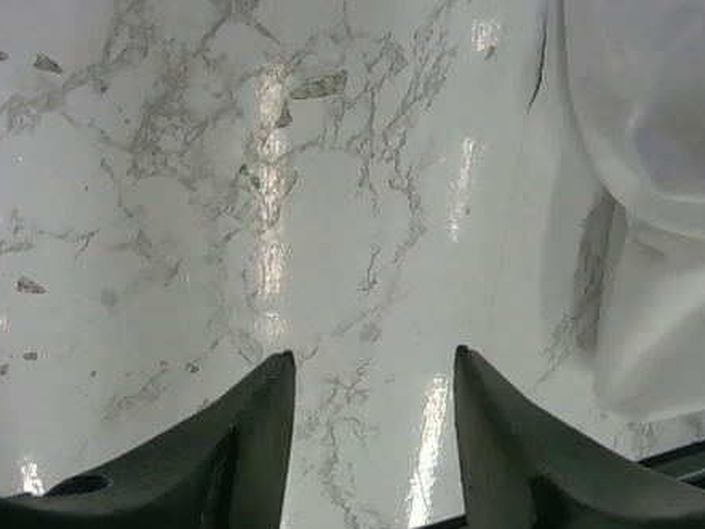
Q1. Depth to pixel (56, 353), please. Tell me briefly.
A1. The distance from the camera to pixel (56, 353) is 27.9 cm.

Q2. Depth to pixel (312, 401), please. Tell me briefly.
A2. The distance from the camera to pixel (312, 401) is 34.7 cm.

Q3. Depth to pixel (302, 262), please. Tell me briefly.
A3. The distance from the camera to pixel (302, 262) is 30.8 cm.

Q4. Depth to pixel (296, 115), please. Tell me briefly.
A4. The distance from the camera to pixel (296, 115) is 27.6 cm.

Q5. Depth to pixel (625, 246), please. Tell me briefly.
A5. The distance from the camera to pixel (625, 246) is 35.9 cm.

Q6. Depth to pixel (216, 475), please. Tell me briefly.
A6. The distance from the camera to pixel (216, 475) is 8.0 cm.

